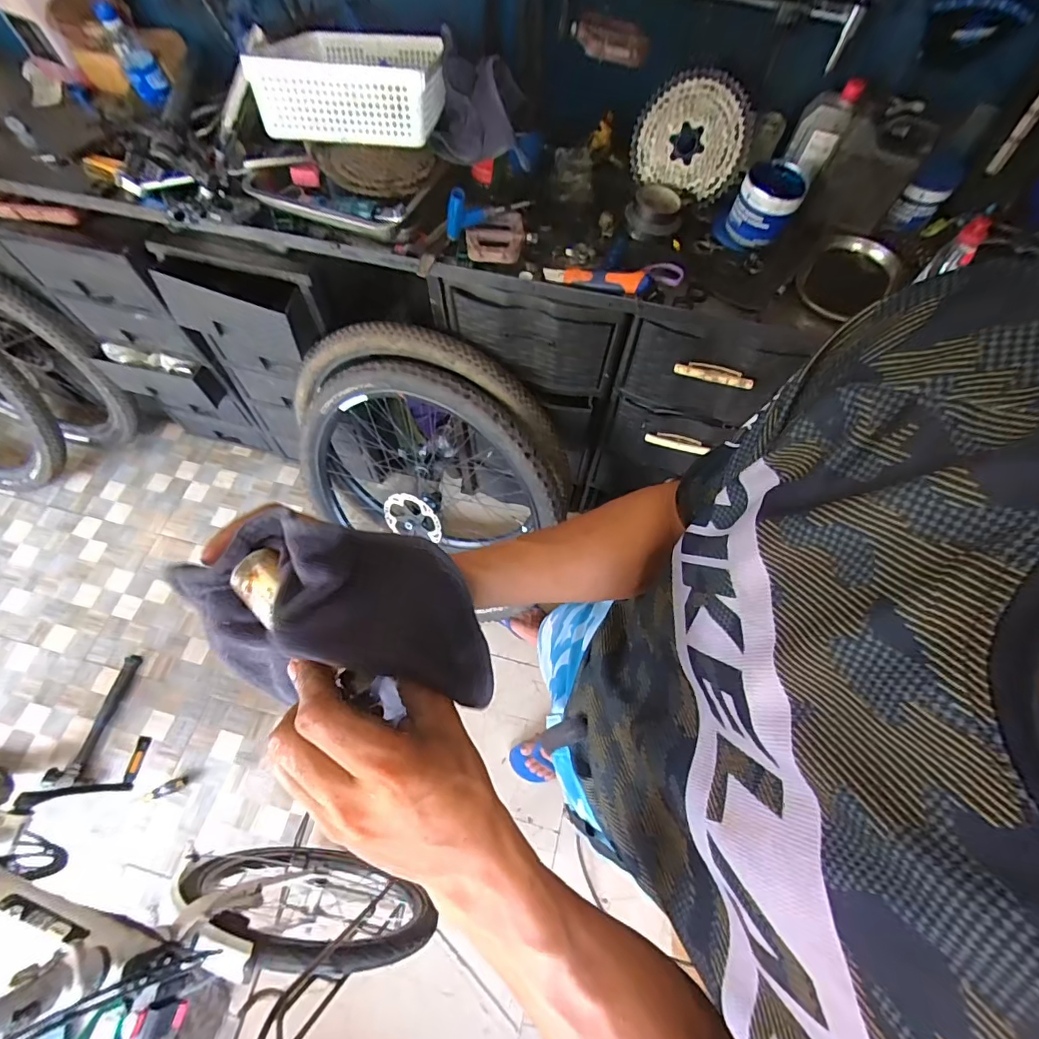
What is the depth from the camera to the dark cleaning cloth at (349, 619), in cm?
30.1
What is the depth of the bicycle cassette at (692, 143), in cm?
88.1
